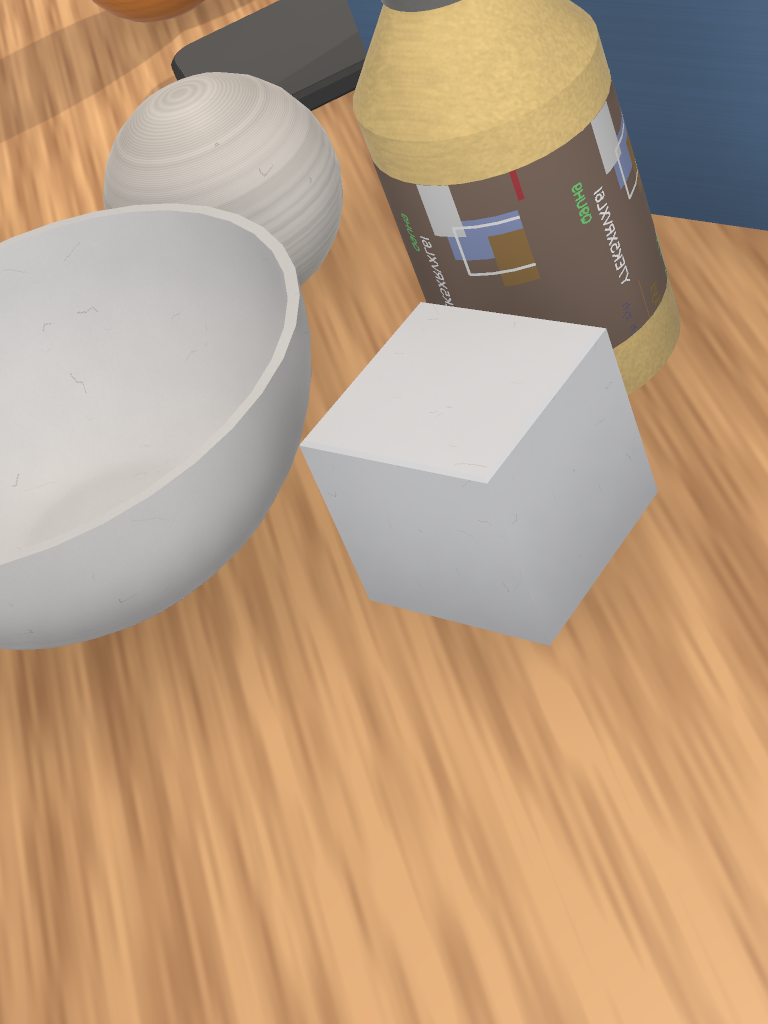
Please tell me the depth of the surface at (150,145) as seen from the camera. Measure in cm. 55.1 centimeters, roughly.
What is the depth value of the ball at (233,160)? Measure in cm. Its depth is about 54.6 centimeters.
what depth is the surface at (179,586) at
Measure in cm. Looks like 47.4 centimeters.
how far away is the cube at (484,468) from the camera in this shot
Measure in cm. That's 42.5 centimeters.
